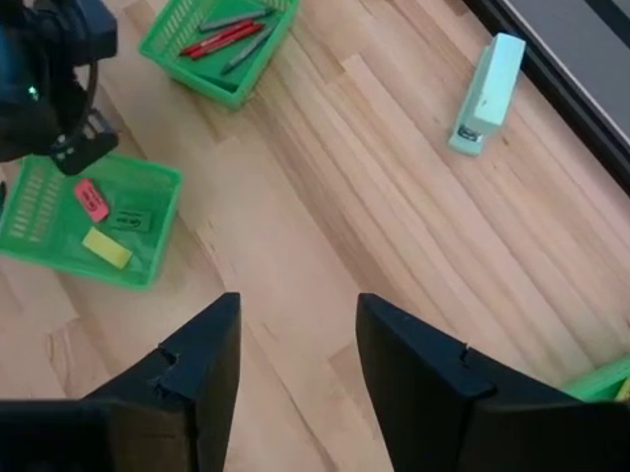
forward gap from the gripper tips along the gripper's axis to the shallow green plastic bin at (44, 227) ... 314 millimetres.
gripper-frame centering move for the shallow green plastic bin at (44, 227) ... Left 231 millimetres and down 89 millimetres.
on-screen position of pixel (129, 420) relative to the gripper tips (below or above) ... Below.
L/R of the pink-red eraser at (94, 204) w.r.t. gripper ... Left.
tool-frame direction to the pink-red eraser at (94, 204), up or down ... Down.
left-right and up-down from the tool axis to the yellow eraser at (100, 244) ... Left 172 millimetres and down 103 millimetres.
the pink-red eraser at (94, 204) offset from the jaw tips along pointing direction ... 324 millimetres.
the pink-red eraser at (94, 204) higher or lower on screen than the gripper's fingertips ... Higher.
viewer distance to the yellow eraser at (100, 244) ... 430 millimetres.
